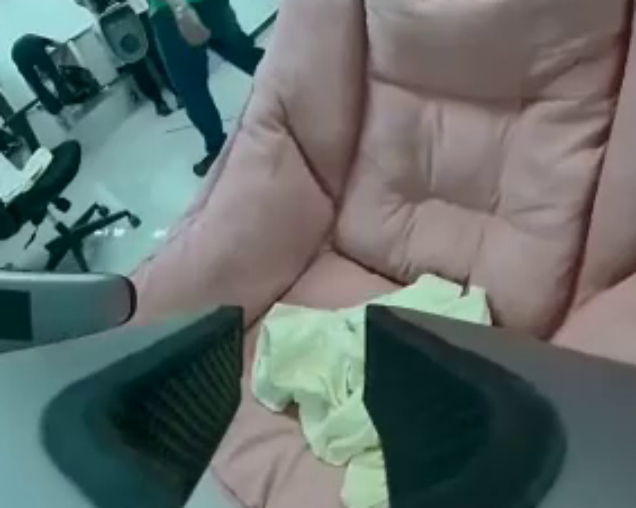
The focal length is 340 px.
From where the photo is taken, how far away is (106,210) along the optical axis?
1871 mm

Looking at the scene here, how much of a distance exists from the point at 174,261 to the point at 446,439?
17.31 inches

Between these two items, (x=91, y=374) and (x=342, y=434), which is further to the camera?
(x=342, y=434)

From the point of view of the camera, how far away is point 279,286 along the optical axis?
0.535m

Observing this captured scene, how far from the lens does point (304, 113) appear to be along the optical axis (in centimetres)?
47.9

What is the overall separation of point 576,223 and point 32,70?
15.127 feet

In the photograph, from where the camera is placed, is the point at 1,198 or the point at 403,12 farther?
the point at 1,198

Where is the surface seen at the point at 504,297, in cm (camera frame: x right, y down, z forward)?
(22.5, 6.3, 40.3)

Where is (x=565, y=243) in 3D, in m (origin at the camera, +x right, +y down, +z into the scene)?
(0.269, 0.005, 0.337)

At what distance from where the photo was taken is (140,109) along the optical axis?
2966 mm

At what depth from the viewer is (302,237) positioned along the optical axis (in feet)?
1.751

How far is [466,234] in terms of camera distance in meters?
0.444

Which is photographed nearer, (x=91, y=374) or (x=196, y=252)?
(x=91, y=374)

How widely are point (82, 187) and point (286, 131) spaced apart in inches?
98.06

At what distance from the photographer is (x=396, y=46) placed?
394 millimetres

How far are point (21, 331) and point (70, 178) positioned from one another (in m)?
1.547

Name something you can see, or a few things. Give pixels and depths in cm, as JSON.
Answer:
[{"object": "seat", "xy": [538, 133], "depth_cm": 33.4}, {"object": "cloth", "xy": [322, 383], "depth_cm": 44.2}]

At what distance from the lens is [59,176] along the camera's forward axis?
48.57 inches
